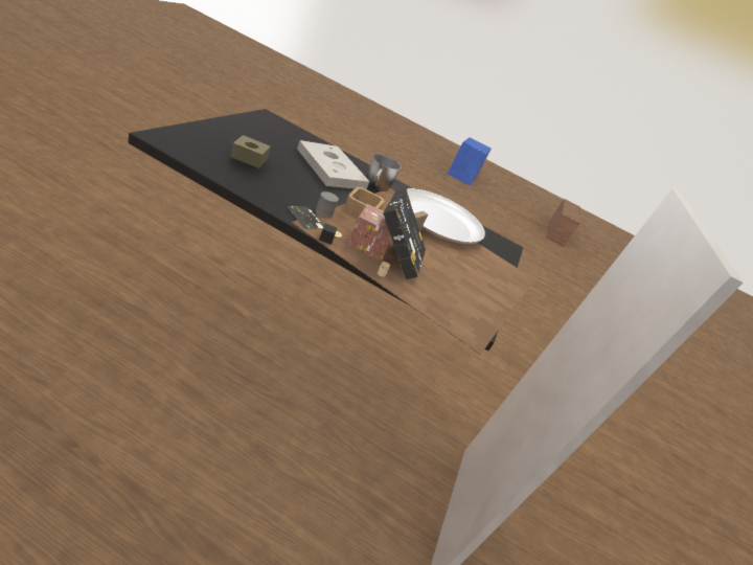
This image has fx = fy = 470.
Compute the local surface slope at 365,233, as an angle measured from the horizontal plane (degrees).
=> 90
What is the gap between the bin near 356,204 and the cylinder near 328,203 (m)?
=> 0.05
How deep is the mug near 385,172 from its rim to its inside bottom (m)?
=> 0.07
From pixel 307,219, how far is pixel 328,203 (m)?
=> 0.06
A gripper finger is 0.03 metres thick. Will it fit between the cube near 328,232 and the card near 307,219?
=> No.
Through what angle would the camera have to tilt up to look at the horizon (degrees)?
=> 32
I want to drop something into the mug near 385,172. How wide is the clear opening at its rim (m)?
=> 0.08
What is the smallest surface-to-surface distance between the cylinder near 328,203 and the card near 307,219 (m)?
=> 0.01
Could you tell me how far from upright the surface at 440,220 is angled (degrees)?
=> 90
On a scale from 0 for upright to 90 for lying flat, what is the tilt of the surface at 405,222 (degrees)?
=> 40
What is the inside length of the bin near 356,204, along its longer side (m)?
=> 0.07
